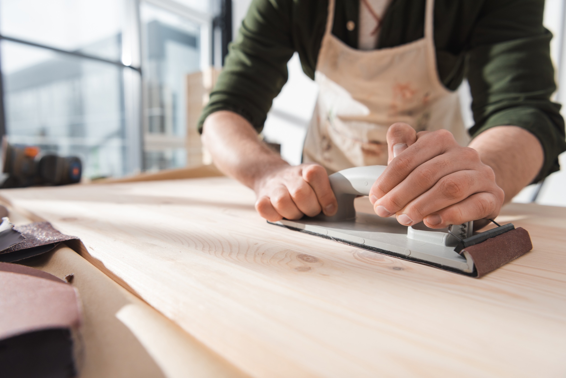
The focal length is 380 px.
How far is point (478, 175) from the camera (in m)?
0.336
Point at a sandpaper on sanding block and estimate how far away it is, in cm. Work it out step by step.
Location: (411, 238)
Opposite edges: (269, 222), (527, 251)
Size in pixels = √((527 - 269)² + (251 - 222)²) = 260 px
Physical size ≈ 23.1 cm
Depth = focal length · physical size / size in pixels = 380 · 23.1 / 260 = 33.8 cm
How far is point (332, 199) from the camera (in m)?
0.406
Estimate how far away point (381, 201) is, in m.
0.344
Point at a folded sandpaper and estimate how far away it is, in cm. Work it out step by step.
Location: (499, 250)
Opposite edges: (473, 262), (529, 236)
Size in pixels = √((529 - 473)² + (262 - 236)²) = 62 px
Physical size ≈ 5.0 cm
Depth = focal length · physical size / size in pixels = 380 · 5.0 / 62 = 30.6 cm
